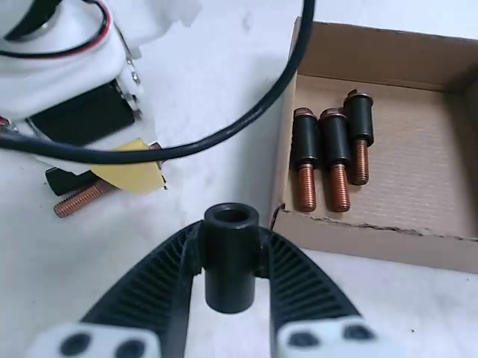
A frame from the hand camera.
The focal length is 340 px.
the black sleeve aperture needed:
2.1 cm
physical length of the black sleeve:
4.3 cm
